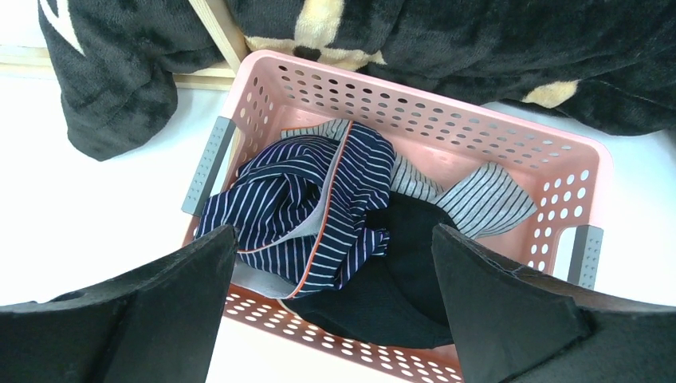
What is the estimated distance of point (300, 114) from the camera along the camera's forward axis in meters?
0.351

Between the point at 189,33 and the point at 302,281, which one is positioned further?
the point at 189,33

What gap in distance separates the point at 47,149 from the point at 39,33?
140mm

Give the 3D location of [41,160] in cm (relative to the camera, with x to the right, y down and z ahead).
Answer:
(-30.5, -3.3, 35.3)

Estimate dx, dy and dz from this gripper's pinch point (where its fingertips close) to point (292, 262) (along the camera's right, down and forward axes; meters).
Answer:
(-0.030, 0.033, 0.100)

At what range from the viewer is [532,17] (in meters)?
0.221

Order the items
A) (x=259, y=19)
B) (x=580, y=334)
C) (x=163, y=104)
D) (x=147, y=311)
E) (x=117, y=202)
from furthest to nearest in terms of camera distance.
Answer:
(x=117, y=202) → (x=163, y=104) → (x=259, y=19) → (x=147, y=311) → (x=580, y=334)

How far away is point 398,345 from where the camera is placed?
0.802 feet

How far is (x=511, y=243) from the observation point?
0.317 m

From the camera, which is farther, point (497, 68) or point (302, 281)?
point (497, 68)

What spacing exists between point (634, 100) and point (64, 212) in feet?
1.741

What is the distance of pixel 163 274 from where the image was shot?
9.1 centimetres

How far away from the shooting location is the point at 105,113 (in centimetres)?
27.9

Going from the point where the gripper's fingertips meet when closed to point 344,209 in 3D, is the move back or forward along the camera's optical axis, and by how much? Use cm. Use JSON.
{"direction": "forward", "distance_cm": 10.3}

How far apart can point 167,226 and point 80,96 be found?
0.133 metres

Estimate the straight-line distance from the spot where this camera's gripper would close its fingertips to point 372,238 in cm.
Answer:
10.4

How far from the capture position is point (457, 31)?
0.766 ft

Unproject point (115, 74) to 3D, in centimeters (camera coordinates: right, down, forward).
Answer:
(-16.6, -8.9, 25.7)

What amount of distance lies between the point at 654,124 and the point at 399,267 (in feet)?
0.831

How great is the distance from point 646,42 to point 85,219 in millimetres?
490

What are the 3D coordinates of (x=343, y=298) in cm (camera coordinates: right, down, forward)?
(0.5, 7.6, 24.7)

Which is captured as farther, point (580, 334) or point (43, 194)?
point (43, 194)

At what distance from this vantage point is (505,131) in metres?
0.273

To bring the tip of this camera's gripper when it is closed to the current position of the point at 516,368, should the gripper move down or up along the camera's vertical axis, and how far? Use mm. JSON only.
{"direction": "down", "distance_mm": 24}

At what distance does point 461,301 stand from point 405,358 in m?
0.183

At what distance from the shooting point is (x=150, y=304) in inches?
3.20

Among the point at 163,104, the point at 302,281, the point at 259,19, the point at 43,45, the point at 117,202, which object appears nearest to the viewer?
the point at 302,281
